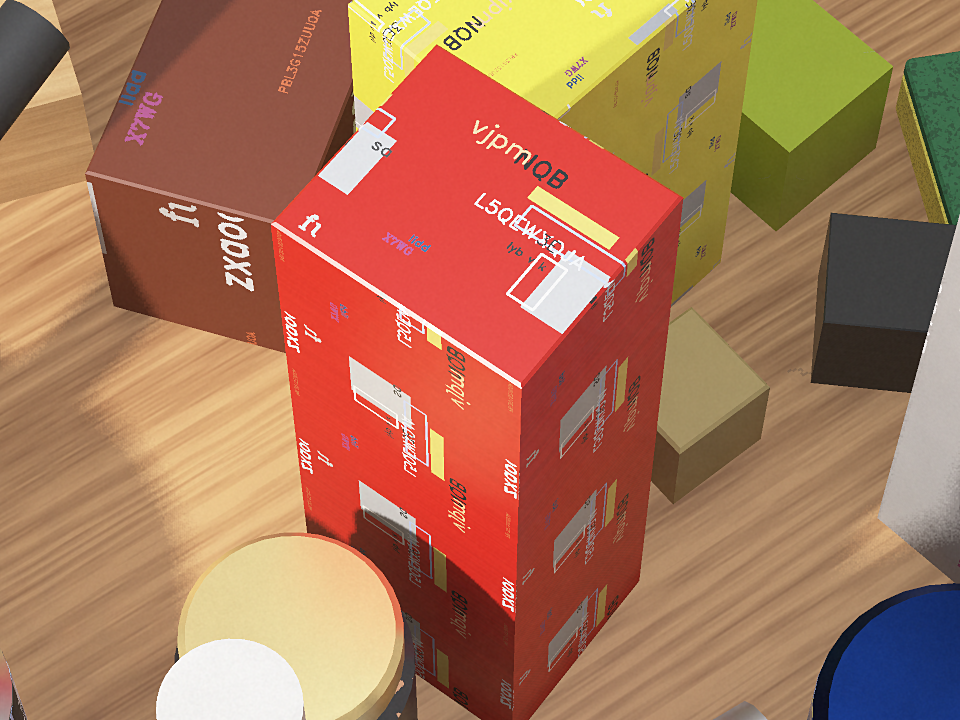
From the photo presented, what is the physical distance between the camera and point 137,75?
33.84 inches

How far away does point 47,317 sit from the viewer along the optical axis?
0.910m

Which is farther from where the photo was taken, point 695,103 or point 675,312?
point 675,312

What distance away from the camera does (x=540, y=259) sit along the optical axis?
2.203ft

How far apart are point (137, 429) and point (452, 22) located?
0.640ft

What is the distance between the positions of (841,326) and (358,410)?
19.6 cm

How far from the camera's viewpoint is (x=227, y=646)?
1.989 feet

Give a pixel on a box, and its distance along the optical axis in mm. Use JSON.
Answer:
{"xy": [480, 373], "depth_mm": 664}

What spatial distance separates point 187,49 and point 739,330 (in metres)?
0.190

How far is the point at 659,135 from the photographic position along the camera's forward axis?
0.808 meters

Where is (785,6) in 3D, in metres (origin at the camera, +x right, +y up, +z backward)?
(0.094, 0.109, -0.911)

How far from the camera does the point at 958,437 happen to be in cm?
80.4

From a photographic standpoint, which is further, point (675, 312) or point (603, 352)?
point (675, 312)

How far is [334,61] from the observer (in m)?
0.862

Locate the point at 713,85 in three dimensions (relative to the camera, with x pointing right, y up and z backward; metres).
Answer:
(0.064, 0.076, -0.814)

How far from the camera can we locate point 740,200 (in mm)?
930

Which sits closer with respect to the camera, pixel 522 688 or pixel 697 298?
pixel 522 688

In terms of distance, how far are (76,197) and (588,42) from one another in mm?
235
